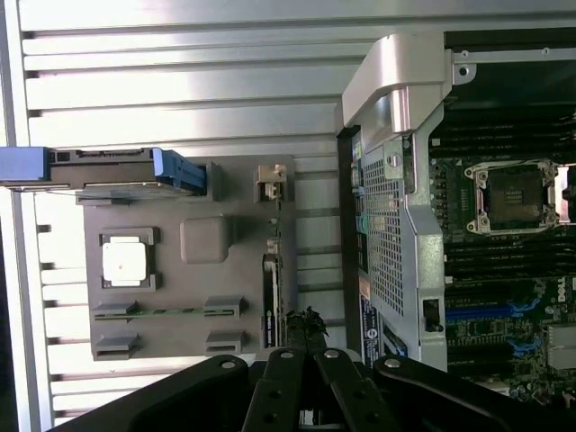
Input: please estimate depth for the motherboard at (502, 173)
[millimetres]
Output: ~360 mm
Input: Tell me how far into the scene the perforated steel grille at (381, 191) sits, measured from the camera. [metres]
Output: ~0.272 m
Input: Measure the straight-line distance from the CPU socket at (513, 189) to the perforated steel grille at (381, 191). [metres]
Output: ~0.184 m
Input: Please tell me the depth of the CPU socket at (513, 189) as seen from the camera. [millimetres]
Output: ~361 mm
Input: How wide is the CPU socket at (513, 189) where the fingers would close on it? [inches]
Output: ~3.2 in
